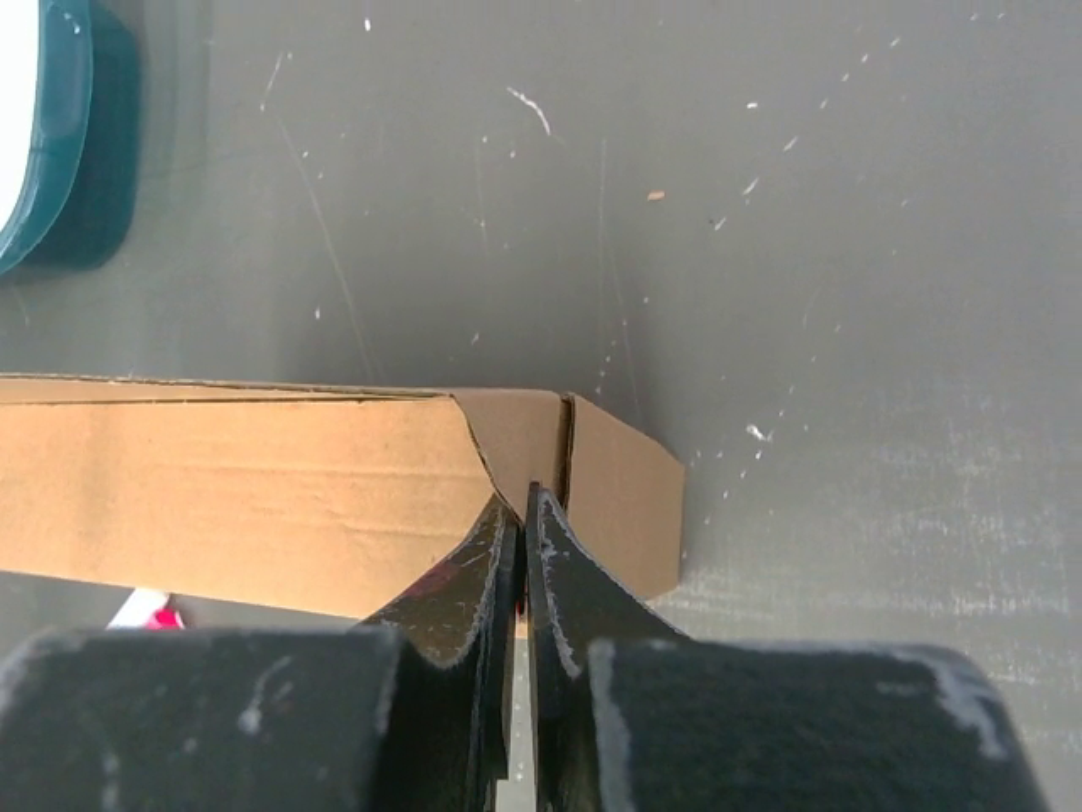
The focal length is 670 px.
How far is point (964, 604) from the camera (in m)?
0.285
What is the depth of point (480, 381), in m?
0.373
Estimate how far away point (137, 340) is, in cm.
47.4
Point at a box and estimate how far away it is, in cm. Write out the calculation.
Location: (291, 498)
Edges: (336, 614), (342, 387)
Apparent size = √((342 - 336)² + (614 - 387)²) = 227 px
Real size ≈ 6.4 cm
Depth = focal length × real size / apparent size = 670 × 6.4 / 227 = 18.9 cm
